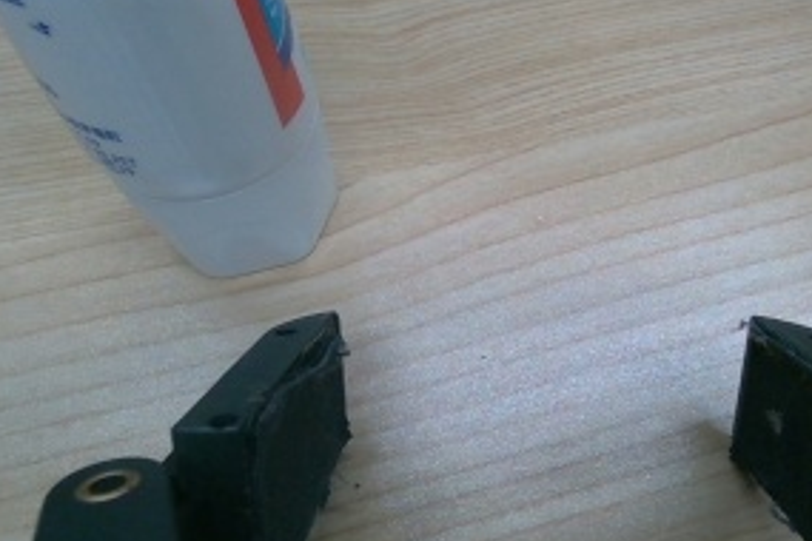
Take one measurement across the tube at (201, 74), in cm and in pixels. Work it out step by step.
Physical size ≈ 3.5 cm
Edge pixels: (90, 150), (288, 16)
Size in pixels = sqrt((288 - 90)^2 + (150 - 16)^2) = 239 px
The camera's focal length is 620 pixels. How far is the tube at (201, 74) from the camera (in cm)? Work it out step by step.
Distance = focal length * physical size / size in pixels = 620 * 3.5 / 239 = 9.1 cm
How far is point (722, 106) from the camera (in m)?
0.15
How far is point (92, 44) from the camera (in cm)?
7.3
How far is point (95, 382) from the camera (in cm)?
11.1
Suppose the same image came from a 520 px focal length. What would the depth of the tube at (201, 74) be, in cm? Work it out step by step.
Distance = focal length * physical size / size in pixels = 520 * 3.5 / 239 = 7.6 cm
